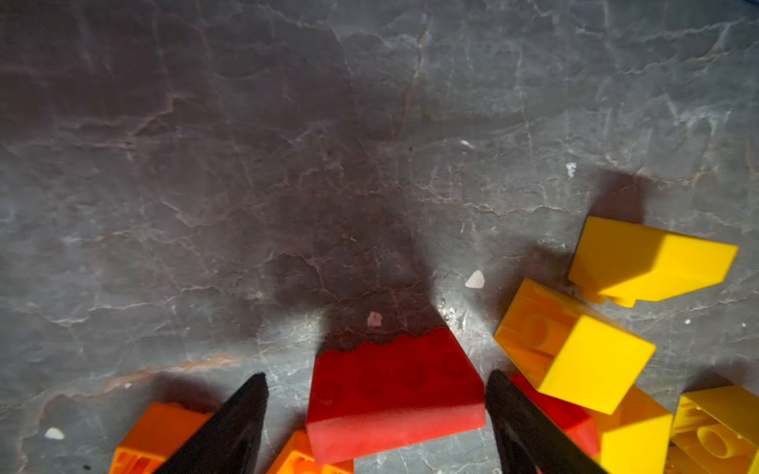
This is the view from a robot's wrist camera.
Taking x as the pixel column, increasing rightward, which object would argmin over x return: the yellow block near (575, 352) or the flat red brick near (394, 394)?
Answer: the flat red brick
After rotating the image 360 degrees, is the flat red brick near (394, 394) on the right or left of the yellow block near (575, 352)?
Answer: left
